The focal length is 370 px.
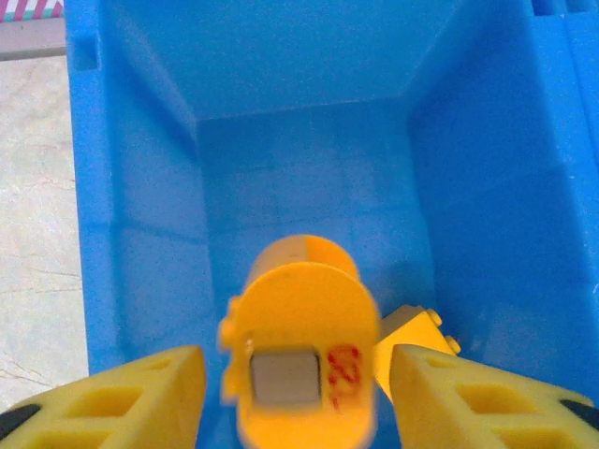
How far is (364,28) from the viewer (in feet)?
0.50

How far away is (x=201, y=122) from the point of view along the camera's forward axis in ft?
0.70

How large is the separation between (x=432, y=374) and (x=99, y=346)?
0.276 ft

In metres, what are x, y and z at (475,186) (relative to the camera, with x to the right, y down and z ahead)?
(0.075, -0.016, 0.151)

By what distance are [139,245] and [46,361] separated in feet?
0.46

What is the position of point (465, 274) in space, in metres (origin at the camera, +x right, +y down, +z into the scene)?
(0.080, 0.023, 0.170)

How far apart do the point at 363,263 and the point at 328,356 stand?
0.12 metres

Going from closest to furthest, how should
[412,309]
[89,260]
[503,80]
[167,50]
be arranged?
1. [89,260]
2. [503,80]
3. [167,50]
4. [412,309]

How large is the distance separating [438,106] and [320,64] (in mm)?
59

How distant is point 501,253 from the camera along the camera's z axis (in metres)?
0.14

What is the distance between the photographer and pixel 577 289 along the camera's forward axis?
10.8 cm

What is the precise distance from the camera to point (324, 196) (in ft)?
0.70

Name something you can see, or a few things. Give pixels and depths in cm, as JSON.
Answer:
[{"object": "blurred yellow brick", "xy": [304, 327], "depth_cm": 8.8}, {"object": "tray", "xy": [139, 187], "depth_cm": 12.7}]

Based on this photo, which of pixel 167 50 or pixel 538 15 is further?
pixel 167 50

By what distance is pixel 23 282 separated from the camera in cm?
21.0

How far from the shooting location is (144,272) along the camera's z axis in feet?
0.40

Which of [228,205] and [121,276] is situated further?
[228,205]

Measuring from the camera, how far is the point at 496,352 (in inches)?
6.01
